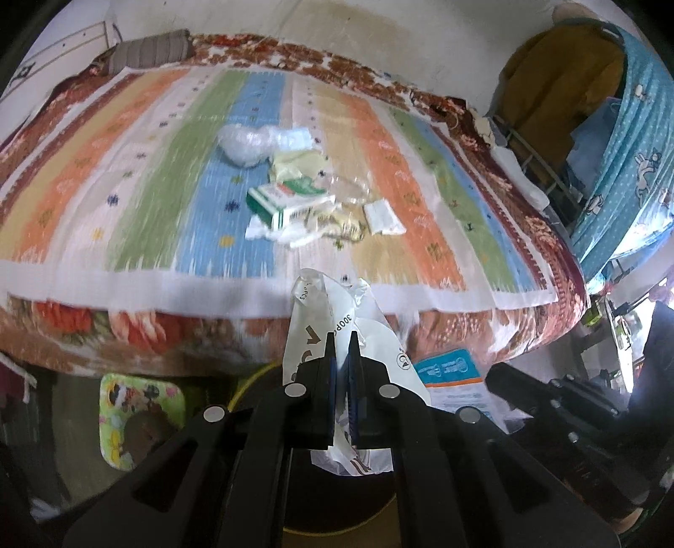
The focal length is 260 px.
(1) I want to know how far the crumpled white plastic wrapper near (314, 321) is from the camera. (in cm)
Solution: 14.6
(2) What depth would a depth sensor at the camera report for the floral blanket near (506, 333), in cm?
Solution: 43.3
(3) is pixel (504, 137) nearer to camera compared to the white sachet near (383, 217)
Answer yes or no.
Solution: No
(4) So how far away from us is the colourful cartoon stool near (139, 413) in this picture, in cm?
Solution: 33.2
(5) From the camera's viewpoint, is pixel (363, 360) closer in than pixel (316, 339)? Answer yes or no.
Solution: Yes
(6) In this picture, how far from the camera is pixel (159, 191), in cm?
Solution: 28.5
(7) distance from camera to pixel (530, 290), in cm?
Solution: 49.6
